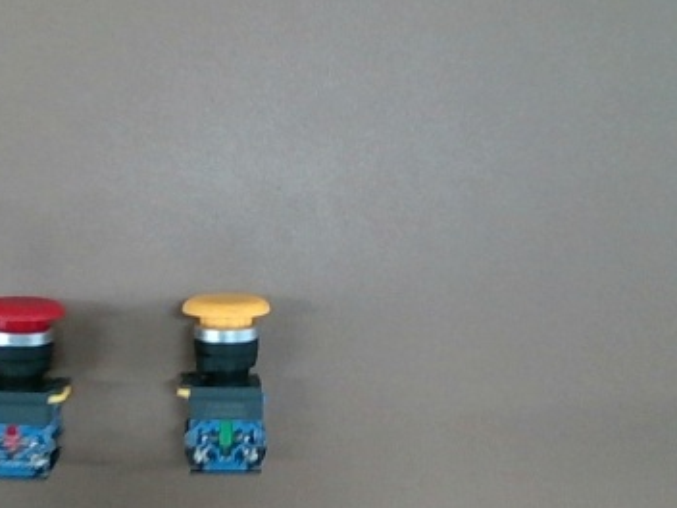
Measured from the camera, point (433, 162) is 365 millimeters away.
Measured from the camera, point (122, 353) is 341 millimeters away.
Measured from the camera, point (39, 189) is 332 millimeters away.
Measured from the camera, point (177, 262) is 345 millimeters away.
Measured from the camera, point (377, 50) is 358 millimeters away.
